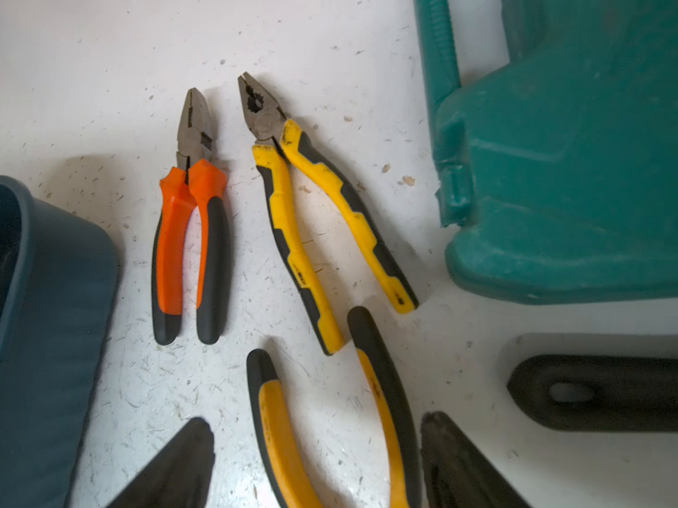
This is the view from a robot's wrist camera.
[request] Are my fingertips within 20 centimeters of the yellow-handled pliers located at (282, 139)? Reply YES or NO.
[reply] YES.
[request] Are my fingertips within 30 centimeters of the orange combination pliers located at (195, 182)? Reply YES or NO.
[reply] YES.
[request] Are my fingertips within 30 centimeters of the green tool case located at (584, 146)? Reply YES or NO.
[reply] YES.
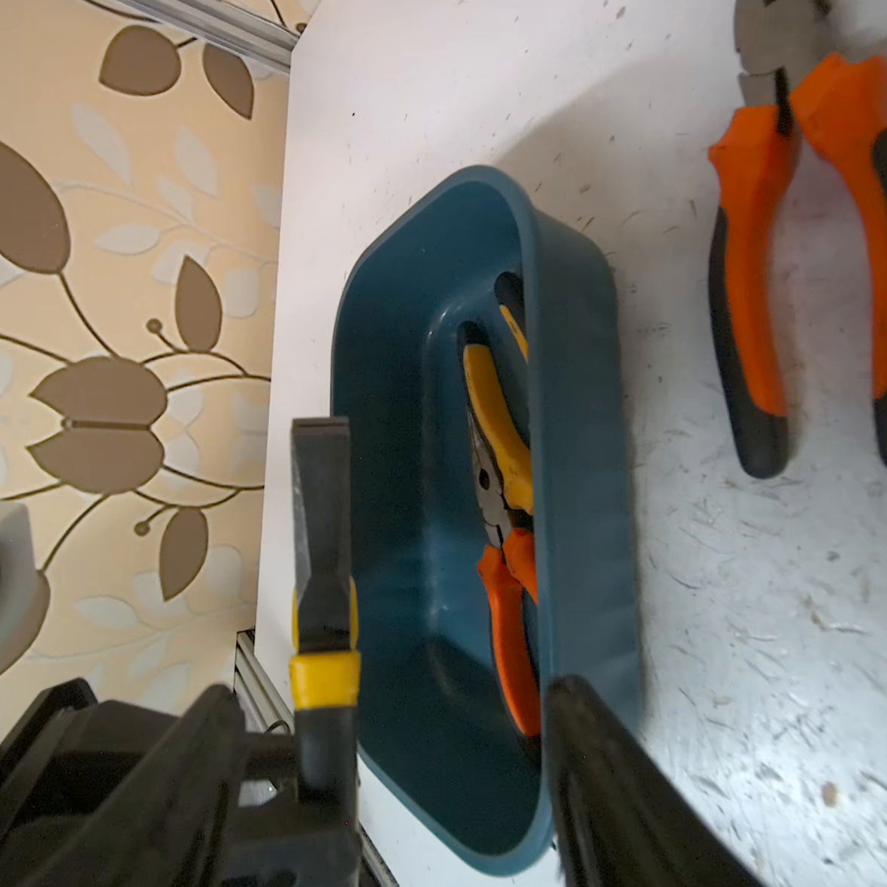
[request] Are my fingertips within 24 centimeters of the orange pliers located at (802, 86)? Reply YES or NO.
[reply] YES.
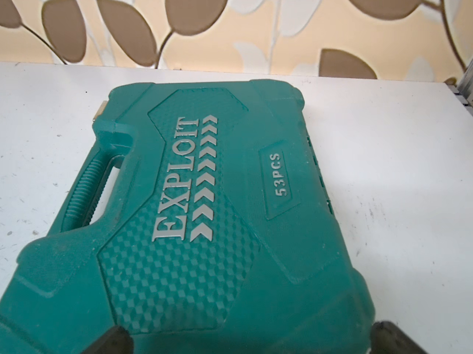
[request] Are my fingertips within 3.2 centimeters of the green tool case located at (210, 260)? Reply YES or NO.
[reply] NO.
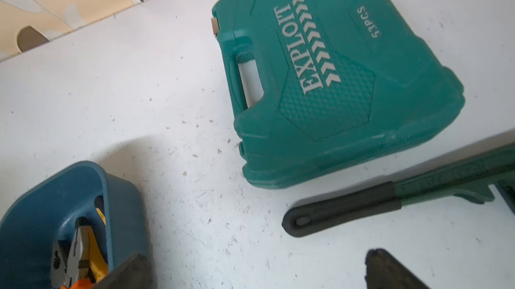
[request] Are my fingertips within 20 centimeters of the green tool case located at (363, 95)? Reply YES or NO.
[reply] YES.
